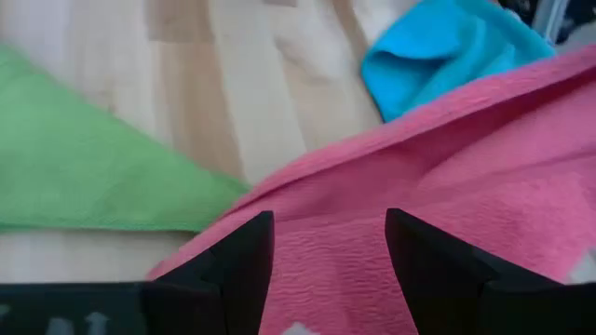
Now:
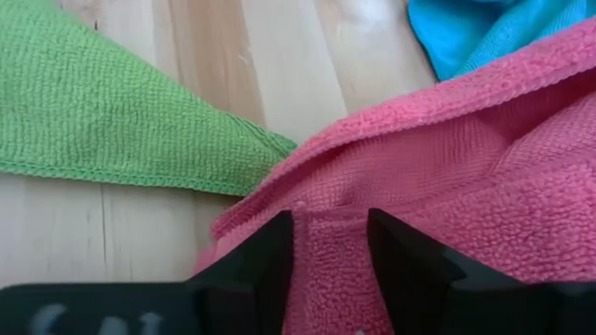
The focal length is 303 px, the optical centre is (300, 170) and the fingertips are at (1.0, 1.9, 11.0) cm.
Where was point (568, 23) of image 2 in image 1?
[493, 72]
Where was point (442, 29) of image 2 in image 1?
[390, 84]
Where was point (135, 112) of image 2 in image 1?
[142, 176]
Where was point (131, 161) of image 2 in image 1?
[141, 213]
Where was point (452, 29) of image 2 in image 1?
[398, 83]
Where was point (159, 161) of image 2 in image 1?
[163, 213]
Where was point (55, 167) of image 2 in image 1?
[84, 221]
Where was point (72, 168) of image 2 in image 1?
[96, 221]
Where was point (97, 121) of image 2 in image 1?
[114, 185]
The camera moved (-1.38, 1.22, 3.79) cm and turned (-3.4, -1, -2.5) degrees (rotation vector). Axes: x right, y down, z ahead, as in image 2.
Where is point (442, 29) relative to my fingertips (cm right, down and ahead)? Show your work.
In image 1: (390, 84)
Lens distortion: small
Corrected for the turn = (390, 84) rotated by (3.4, 1, 2.5) degrees = (402, 68)
Shift in x = 402 − 442 = -40 px
Pixels from centre = 402 − 300 = 102 px
Depth = (focal length × move right − pixels from centre × move ahead) / shift = (303 × (-1.38) − 102 × 3.79) / (-40) = (-418.14 − 386.58) / (-40) = -804.72 / (-40) = 20.1 cm
Right of the camera ≈ 9.6 cm
Down from the camera ≈ -9.5 cm
From the fingertips = (right, down, depth) − fingertips = (9.6, -9.5, 20.1) − (1.0, 1.9, 11.0) = (8.6, -11.4, 9.1) cm
Between the fingers? no
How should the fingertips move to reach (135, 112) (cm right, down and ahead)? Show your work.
In image 1: (142, 176)
Lens distortion: small
Corrected for the turn = (142, 176) rotated by (3.4, 1, 2.5) degrees = (149, 151)
Shift in y = 151 − 112 = 39 px
Pixels from centre = 151 − 170 = -19 px
Depth = (focal length × move down − pixels from centre × move ahead) / shift = (303 × 1.22 − (-19) × 3.79) / 39 = (369.66 − (-72.01)) / 39 = 441.67 / 39 = 11.3 cm
Right of the camera = (x − centre x) × depth / focal length = (135 − 300) × 11.3 / 303 = -6.2 cm
Down from the camera = (y − centre y) × depth / focal length = (112 − 170) × 11.3 / 303 = -2.2 cm
From the fingertips = (right, down, depth) − fingertips = (-6.2, -2.2, 11.3) − (1.0, 1.9, 11.0) = (-7.2, -4.1, 0.3) cm
Between the fingers? no
